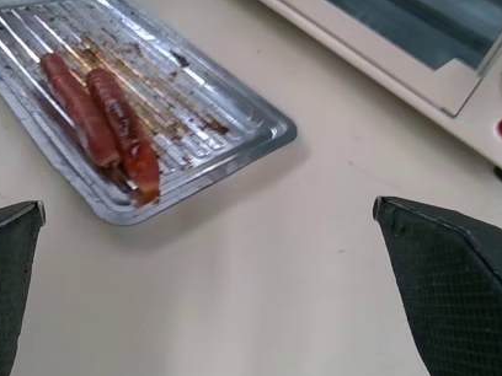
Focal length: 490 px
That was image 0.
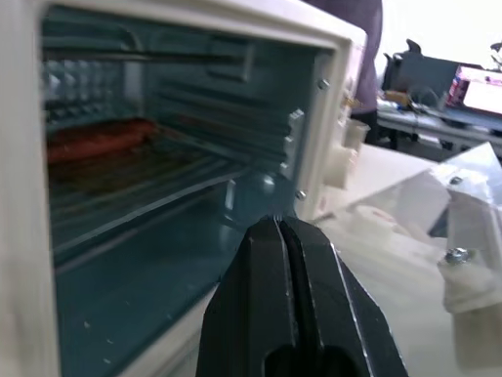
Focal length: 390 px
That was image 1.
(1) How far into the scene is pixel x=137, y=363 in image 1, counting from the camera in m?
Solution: Roughly 0.222 m.
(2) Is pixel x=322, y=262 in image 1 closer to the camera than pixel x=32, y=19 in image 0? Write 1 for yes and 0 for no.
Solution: 1
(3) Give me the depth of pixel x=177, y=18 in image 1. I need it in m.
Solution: Roughly 0.167 m.
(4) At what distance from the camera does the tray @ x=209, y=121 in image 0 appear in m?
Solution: Roughly 0.312 m.
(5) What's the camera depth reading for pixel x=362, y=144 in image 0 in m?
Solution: Roughly 0.354 m.
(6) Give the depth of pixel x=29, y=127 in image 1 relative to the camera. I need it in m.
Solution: Roughly 0.115 m.
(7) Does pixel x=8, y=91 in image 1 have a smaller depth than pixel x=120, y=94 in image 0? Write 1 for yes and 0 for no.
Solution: 1
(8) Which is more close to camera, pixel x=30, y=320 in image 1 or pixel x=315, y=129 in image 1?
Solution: Pixel x=30, y=320 in image 1.
